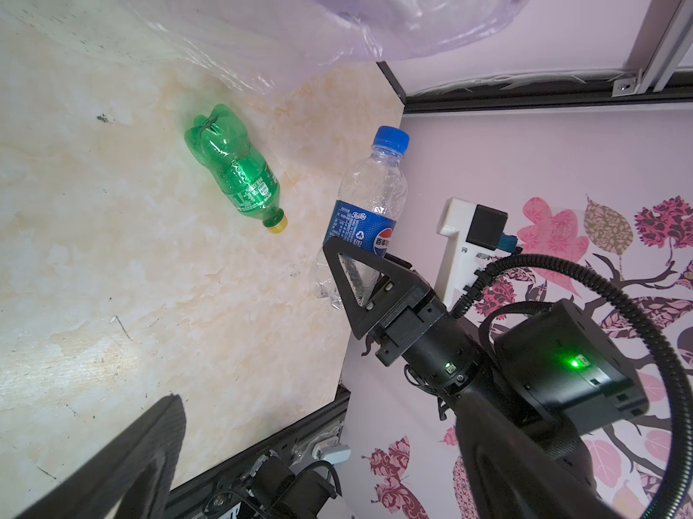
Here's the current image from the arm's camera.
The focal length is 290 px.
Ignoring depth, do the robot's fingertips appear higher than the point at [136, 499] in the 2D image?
Yes.
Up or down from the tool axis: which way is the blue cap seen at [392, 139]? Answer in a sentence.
It's up in the gripper's frame.
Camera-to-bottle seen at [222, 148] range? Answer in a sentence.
Its depth is about 30.2 centimeters.
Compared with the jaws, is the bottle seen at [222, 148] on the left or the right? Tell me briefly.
Hmm, left.
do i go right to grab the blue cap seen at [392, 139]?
Yes
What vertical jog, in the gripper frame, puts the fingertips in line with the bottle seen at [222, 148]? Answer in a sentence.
I'd say 3.9 centimeters up.
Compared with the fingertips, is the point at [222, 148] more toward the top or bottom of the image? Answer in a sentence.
The point at [222, 148] is nearer the top of the image than the fingertips.
